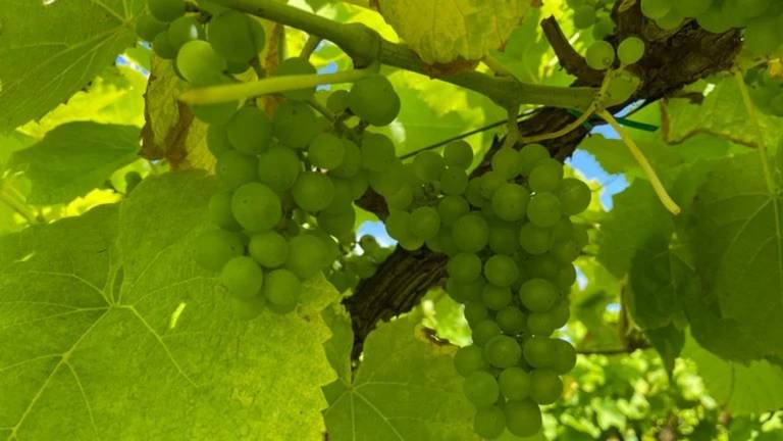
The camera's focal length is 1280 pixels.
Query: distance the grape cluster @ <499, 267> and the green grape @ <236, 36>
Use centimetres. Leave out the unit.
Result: 13.6
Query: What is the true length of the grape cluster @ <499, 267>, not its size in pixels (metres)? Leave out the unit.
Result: 0.103
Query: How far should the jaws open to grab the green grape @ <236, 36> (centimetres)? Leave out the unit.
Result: 1.6
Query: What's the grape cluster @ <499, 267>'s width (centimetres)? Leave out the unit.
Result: 5.2
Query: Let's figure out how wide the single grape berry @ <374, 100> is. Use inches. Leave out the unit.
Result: 0.6
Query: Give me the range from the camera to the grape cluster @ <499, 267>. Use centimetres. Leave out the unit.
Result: 44.5
